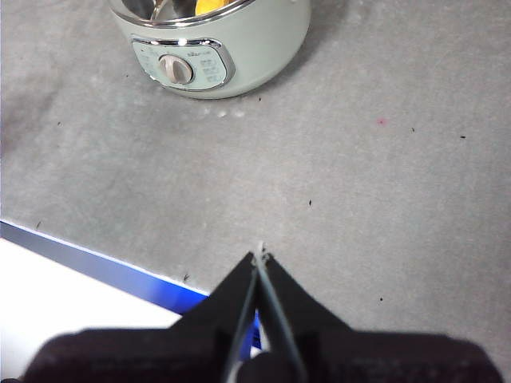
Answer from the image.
I'm curious how wide the knob is. Report lengths in cm.
Answer:
3.8 centimetres
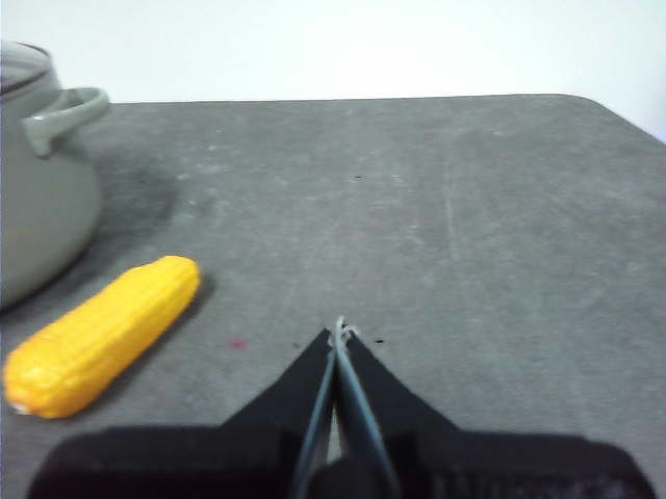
I'm curious how wide the corn is. Report lengths in cm.
Answer:
4.2 centimetres
